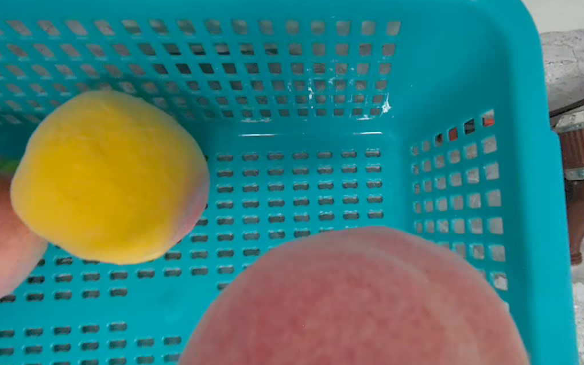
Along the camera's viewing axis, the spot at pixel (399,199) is 22.8 cm out.
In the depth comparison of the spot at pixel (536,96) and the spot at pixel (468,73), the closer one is the spot at pixel (536,96).
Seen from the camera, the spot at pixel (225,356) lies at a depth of 6.8 cm.
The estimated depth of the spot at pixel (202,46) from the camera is 18.2 cm.
